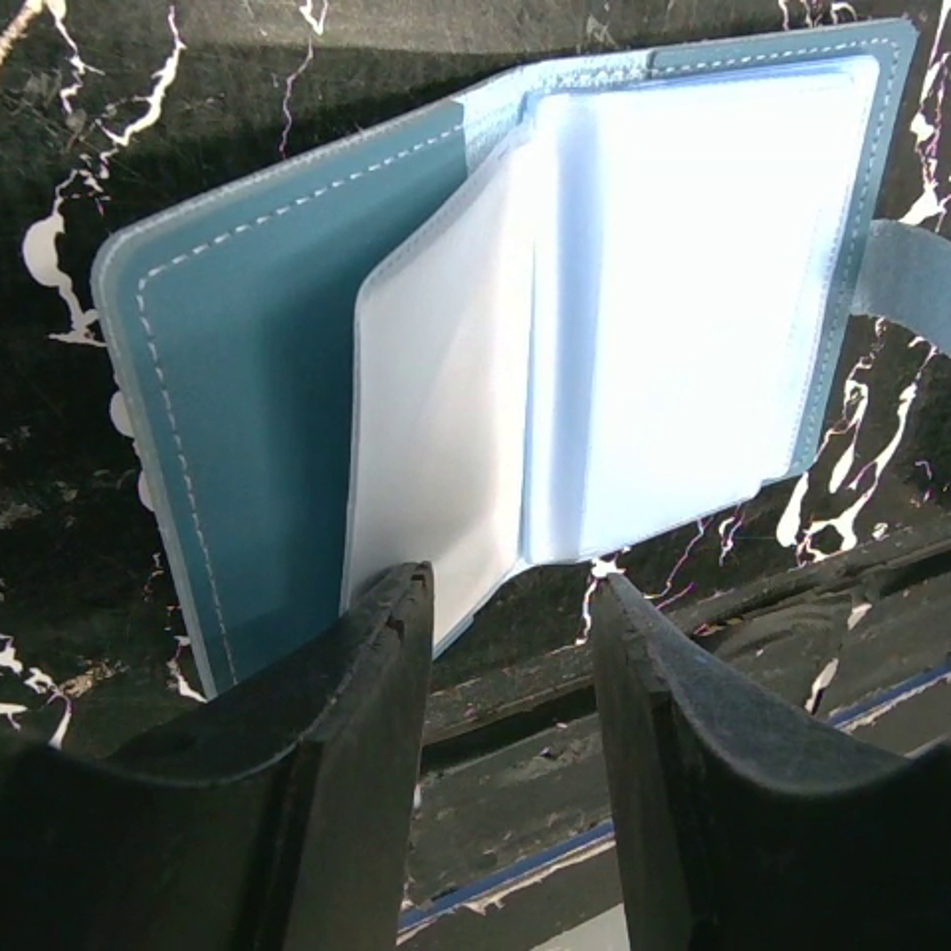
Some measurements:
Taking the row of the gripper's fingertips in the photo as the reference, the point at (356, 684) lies below it.
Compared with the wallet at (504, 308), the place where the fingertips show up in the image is lower.
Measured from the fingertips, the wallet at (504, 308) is 4.8 cm away.
